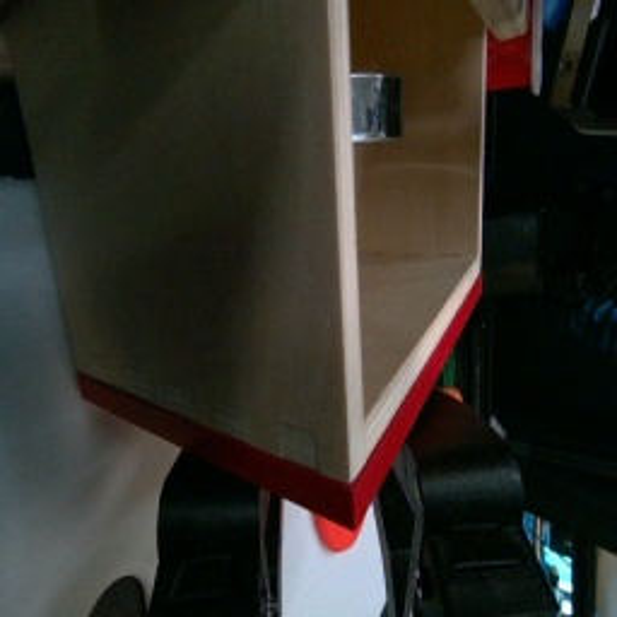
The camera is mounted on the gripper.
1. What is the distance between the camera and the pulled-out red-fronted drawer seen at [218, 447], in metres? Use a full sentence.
The depth of the pulled-out red-fronted drawer seen at [218, 447] is 0.08 metres.
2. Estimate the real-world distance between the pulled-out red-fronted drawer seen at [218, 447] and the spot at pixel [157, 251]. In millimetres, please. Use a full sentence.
The distance of the pulled-out red-fronted drawer seen at [218, 447] from the spot at pixel [157, 251] is about 32 millimetres.
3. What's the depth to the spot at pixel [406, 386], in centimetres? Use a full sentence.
The distance from the camera to the spot at pixel [406, 386] is 8 centimetres.
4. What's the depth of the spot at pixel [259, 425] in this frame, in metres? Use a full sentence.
Looking through the camera, the spot at pixel [259, 425] is about 0.07 metres away.
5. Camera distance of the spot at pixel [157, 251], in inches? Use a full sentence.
The z-distance from the camera to the spot at pixel [157, 251] is 3 inches.
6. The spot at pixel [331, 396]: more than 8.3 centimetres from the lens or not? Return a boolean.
False
